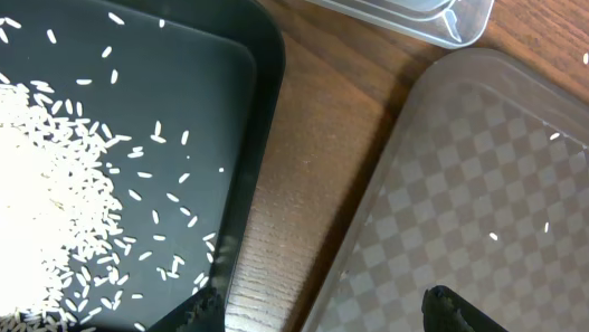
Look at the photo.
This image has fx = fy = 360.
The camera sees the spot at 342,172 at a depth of 20.3 centimeters.
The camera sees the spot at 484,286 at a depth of 21.9 centimeters.
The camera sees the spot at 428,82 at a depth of 20.1 centimeters.
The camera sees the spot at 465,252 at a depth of 21.5 centimeters.
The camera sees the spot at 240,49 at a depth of 18.6 centimeters.
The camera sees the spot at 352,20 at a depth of 19.7 centimeters.
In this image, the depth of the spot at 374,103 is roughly 20.3 centimeters.
